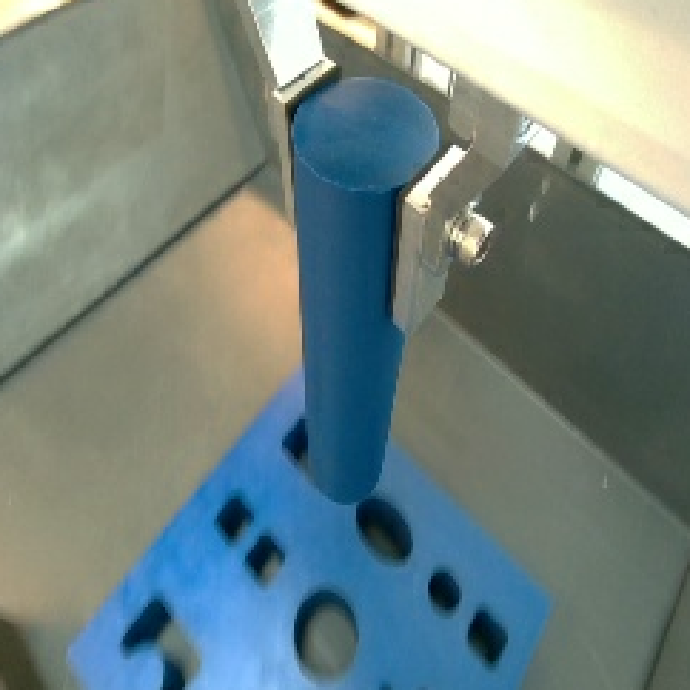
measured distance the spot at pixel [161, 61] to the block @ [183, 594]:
42.1 centimeters
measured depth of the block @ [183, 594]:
30.0 centimeters
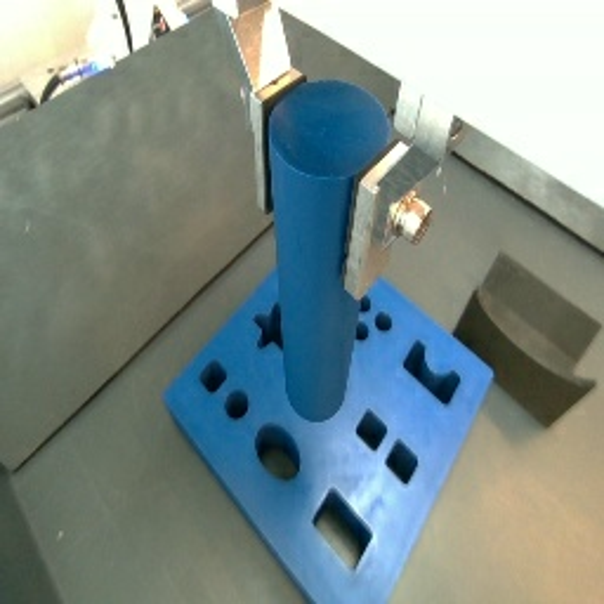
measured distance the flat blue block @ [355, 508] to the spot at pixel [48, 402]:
31.0 centimeters
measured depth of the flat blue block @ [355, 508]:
30.4 centimeters
